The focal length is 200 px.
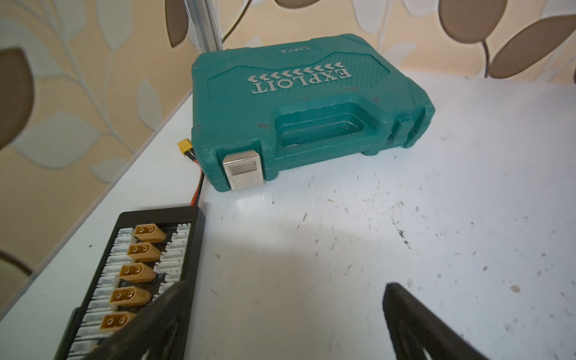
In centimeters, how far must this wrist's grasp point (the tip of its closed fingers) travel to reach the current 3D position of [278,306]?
6.4

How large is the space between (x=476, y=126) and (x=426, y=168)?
11.6 centimetres

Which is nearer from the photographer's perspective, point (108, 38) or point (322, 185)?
point (322, 185)

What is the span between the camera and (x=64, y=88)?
0.686 feet

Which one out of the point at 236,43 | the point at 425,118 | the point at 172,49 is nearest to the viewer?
the point at 425,118

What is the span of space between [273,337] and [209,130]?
16.0 centimetres

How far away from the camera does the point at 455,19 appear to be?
1.081 ft

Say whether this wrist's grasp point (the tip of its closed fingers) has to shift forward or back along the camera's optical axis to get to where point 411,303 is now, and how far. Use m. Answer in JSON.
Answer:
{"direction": "back", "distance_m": 0.018}

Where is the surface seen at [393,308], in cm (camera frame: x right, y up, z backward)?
(4.6, -5.2, -8.7)

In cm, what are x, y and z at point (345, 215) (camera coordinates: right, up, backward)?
(5.6, -3.1, -19.1)

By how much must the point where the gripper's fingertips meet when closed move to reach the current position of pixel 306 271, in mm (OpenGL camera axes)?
(16, -18, -67)

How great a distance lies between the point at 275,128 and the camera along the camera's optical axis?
0.195 metres

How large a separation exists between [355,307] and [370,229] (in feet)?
0.208

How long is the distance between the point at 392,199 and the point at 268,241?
5.05 inches

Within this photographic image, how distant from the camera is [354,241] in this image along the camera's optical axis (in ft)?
0.579

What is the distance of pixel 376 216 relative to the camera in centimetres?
19.0

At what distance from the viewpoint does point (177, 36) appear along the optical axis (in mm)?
343

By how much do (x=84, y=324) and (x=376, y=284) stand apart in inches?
7.97

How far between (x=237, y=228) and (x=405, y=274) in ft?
0.473

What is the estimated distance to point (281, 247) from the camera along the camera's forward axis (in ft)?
0.568

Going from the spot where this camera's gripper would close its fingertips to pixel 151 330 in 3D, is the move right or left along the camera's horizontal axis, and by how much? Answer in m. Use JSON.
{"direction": "left", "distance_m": 0.047}

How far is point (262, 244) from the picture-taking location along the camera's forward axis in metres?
0.174

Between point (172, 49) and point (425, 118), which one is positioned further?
point (172, 49)

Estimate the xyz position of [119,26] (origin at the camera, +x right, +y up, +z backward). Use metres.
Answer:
(-0.211, 0.181, -0.251)

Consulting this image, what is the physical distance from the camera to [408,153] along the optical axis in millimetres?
237

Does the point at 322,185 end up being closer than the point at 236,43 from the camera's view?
Yes

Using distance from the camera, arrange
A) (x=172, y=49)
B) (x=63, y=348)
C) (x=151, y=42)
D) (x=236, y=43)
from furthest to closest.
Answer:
(x=236, y=43), (x=172, y=49), (x=151, y=42), (x=63, y=348)
